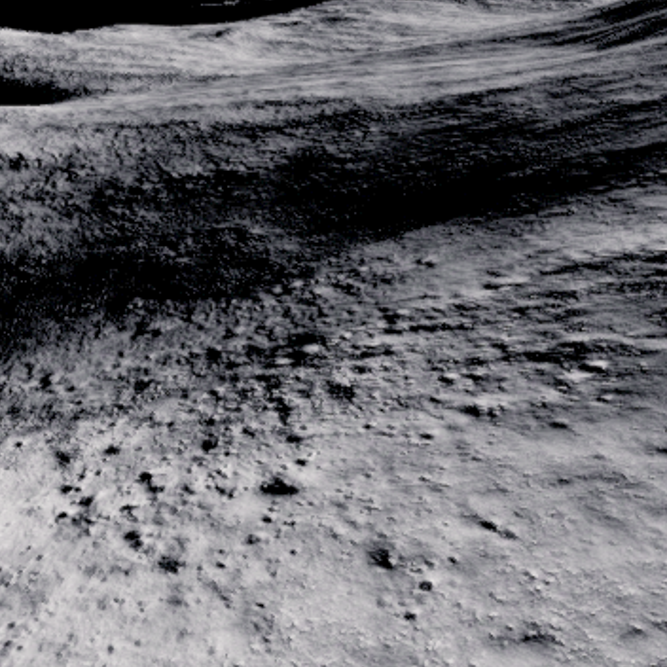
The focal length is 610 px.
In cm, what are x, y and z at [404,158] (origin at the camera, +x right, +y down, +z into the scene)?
(695, -1623, 5704)

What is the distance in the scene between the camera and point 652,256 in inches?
909

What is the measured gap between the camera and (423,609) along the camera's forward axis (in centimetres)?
965

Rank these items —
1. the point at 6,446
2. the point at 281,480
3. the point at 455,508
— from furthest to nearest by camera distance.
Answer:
1. the point at 6,446
2. the point at 281,480
3. the point at 455,508

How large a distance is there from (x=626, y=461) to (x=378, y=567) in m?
5.52

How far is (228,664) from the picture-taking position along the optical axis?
9935 mm

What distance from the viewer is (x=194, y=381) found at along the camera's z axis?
2901 centimetres

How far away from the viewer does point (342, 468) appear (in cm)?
1557

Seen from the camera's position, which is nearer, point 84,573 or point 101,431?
point 84,573

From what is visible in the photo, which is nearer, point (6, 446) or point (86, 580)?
point (86, 580)

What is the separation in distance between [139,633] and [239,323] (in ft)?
83.4

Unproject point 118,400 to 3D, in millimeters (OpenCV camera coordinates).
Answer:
(-9718, 3232, 29969)

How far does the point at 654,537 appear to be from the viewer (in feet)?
30.8

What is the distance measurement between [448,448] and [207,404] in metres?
13.0

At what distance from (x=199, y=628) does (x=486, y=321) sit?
15.7m

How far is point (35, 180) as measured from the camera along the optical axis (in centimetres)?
7758

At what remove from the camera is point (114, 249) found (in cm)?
5748

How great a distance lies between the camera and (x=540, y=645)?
26.8 ft

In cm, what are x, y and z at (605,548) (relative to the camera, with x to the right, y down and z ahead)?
(461, 366, 955)

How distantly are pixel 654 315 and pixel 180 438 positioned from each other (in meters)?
16.6

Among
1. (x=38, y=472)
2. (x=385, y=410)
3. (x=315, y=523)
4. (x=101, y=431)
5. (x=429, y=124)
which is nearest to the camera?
(x=315, y=523)

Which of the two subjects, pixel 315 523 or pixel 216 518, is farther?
pixel 216 518

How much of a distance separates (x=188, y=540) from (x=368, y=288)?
845 inches
